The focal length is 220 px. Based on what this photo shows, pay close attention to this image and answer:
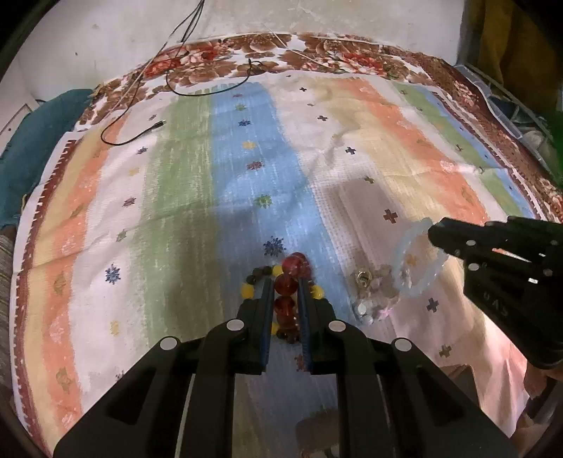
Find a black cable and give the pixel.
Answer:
[157,125]

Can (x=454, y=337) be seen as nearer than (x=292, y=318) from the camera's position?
No

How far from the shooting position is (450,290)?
188 mm

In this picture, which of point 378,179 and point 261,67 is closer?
point 378,179

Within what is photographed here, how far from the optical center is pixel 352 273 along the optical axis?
0.203 m

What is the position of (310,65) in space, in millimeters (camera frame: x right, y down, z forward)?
(75, -493, 495)

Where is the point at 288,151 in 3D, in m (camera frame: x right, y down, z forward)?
(0.005, -0.114, 0.291)

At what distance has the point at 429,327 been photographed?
17.1 cm

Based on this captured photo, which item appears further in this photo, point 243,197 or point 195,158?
point 195,158

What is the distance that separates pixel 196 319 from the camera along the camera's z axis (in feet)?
0.575

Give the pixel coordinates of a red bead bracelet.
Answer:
(285, 285)

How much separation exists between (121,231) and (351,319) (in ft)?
0.930

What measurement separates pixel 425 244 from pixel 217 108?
41.5 cm

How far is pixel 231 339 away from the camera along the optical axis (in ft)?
0.218

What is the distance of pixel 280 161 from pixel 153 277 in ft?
0.690

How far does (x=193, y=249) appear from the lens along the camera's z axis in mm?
210

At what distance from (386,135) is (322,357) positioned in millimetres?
373

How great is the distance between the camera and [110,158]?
291mm

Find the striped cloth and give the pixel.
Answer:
(246, 169)

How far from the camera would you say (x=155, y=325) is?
165mm
